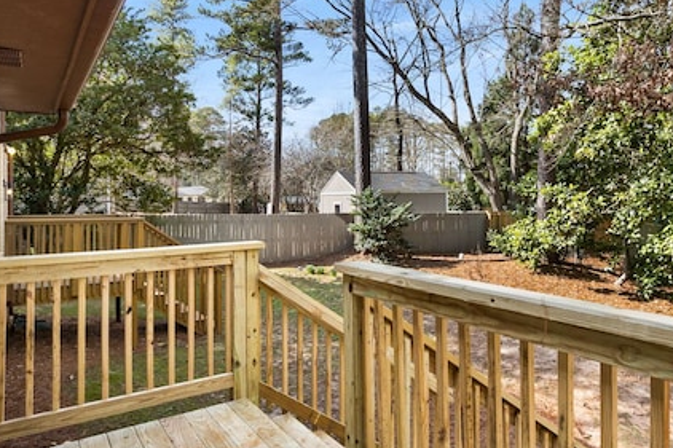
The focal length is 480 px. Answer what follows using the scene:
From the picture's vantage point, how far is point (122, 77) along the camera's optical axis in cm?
1174

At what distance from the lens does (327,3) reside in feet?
42.0

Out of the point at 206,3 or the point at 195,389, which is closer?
the point at 195,389

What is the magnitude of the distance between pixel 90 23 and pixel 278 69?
1586 centimetres

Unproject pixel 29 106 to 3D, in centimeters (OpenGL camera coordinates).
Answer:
(-316, 122, -489)

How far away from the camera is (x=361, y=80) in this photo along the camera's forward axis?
1161cm

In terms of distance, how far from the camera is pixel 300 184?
26.0 m

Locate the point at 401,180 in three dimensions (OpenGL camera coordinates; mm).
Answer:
(2813, 1891, -20735)

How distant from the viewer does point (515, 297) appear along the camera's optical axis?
1408mm

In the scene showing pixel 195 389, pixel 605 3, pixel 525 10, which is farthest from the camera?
pixel 525 10

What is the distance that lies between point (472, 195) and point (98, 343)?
15402 mm

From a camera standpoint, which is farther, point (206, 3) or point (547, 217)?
point (206, 3)

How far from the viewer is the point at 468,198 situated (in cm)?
1926

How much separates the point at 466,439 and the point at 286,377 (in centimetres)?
174

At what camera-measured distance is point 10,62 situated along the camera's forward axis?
320 centimetres

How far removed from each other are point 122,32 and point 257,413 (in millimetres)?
11505

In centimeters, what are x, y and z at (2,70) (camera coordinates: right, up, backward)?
(-241, 111, -343)

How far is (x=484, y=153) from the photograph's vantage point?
13193 mm

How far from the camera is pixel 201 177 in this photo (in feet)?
94.0

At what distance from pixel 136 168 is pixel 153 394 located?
1084 centimetres

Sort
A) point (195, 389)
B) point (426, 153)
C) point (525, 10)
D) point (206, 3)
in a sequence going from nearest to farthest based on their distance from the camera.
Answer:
point (195, 389), point (525, 10), point (206, 3), point (426, 153)

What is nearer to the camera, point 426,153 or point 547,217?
point 547,217

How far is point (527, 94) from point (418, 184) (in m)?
11.4
